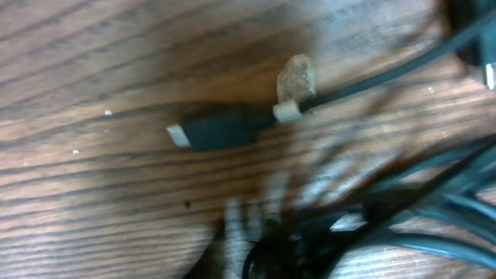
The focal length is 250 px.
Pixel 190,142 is zero centimetres above the work surface.
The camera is eight centimetres above the work surface.
